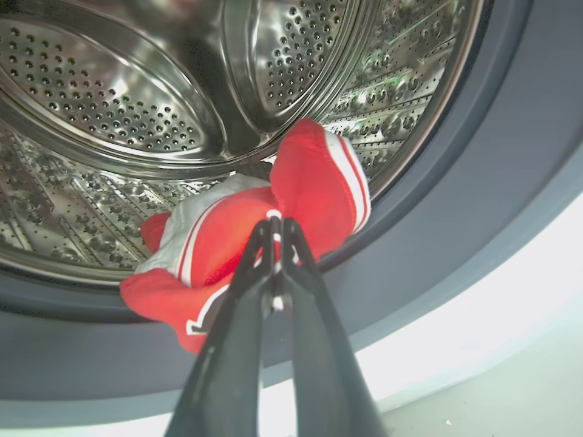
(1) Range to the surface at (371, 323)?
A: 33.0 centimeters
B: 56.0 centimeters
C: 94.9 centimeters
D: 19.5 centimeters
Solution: D
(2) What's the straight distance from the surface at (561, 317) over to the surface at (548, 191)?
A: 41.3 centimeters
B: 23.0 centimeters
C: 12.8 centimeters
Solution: C
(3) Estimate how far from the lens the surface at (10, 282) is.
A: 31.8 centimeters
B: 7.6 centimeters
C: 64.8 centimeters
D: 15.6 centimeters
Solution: D
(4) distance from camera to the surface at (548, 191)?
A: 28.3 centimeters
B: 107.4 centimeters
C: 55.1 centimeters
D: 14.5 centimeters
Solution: D
